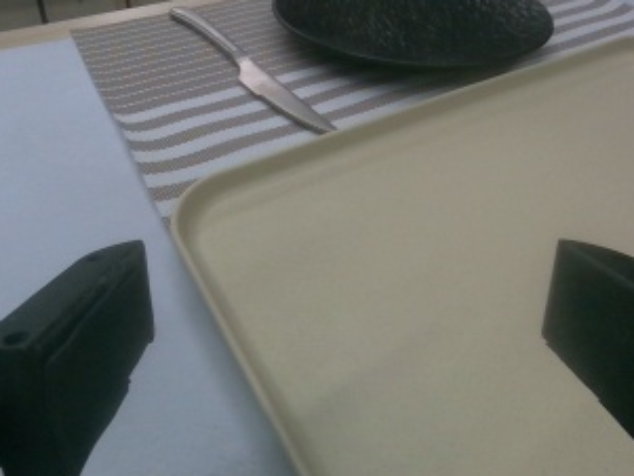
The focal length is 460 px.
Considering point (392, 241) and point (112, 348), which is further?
point (392, 241)

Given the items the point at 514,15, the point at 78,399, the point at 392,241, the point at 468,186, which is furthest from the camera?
the point at 514,15

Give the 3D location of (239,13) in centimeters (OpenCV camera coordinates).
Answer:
(-6.6, -19.1, 38.3)

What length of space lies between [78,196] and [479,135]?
21.8 centimetres

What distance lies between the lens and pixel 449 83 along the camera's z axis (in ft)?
1.005

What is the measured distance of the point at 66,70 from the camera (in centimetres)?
31.2

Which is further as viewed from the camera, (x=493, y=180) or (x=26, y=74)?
(x=26, y=74)

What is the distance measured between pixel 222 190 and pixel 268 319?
0.237ft

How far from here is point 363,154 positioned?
0.807 feet

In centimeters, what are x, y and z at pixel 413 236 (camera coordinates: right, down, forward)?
(4.4, -0.1, 20.9)

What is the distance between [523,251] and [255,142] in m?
0.149

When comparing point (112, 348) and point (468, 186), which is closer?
point (112, 348)

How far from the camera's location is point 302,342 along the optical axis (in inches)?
6.79

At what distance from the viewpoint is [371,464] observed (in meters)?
0.146

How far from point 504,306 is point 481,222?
4.7 cm

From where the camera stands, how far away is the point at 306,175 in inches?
9.14

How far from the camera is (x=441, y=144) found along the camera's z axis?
25.5 centimetres

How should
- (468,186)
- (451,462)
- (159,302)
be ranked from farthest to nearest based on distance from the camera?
(468,186) > (159,302) > (451,462)

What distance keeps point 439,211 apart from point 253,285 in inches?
3.77

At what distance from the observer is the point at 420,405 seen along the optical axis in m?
0.159

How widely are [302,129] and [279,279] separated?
11.1 cm

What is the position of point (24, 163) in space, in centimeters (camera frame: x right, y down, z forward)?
(-15.7, -4.0, 23.9)

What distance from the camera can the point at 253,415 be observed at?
0.155 m
